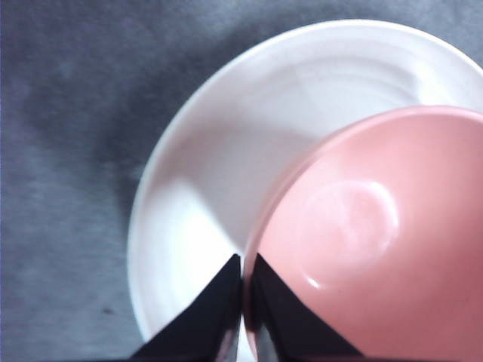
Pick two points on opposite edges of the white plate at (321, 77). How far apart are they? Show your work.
Real size ≈ 17.0 cm
Opposite edges: (128, 241), (431, 35)
Apparent size = √((431 - 128)² + (241 - 35)²) = 366 px
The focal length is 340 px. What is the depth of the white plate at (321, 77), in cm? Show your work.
Depth = focal length · real size / apparent size = 340 · 17.0 / 366 = 15.8 cm
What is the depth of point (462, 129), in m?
0.122
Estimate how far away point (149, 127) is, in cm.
15.6
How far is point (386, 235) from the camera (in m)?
0.170
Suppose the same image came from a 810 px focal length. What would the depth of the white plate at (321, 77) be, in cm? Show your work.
Depth = focal length · real size / apparent size = 810 · 17.0 / 366 = 37.6 cm
